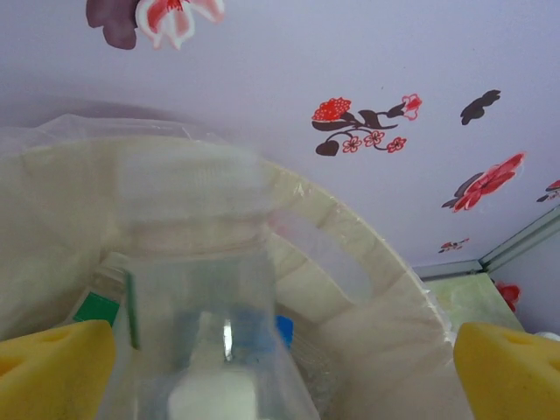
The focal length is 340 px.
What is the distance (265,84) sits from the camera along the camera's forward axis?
24.7cm

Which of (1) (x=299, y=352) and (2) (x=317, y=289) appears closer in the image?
(2) (x=317, y=289)

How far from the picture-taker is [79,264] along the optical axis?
0.749 feet

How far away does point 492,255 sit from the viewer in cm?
73.4

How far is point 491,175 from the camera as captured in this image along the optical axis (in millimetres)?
459

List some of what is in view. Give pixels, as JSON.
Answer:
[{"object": "blurred clear bottle", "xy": [202, 306]}]

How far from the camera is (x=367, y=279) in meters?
0.211

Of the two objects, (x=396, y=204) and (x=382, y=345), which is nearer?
(x=382, y=345)

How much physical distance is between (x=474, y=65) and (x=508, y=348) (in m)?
0.295

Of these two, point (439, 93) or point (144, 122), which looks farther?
point (439, 93)

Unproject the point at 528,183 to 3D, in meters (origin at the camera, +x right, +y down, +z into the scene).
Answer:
(0.373, -0.040, 0.512)

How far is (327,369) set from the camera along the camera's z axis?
255 mm

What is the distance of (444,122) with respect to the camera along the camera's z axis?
13.45 inches

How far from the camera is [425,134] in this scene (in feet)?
1.141

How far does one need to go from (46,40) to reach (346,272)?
21.8 centimetres

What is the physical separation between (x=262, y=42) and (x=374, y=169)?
0.645 feet

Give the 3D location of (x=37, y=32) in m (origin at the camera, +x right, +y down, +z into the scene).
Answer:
(-0.128, -0.093, 0.180)

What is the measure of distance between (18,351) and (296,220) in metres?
0.174
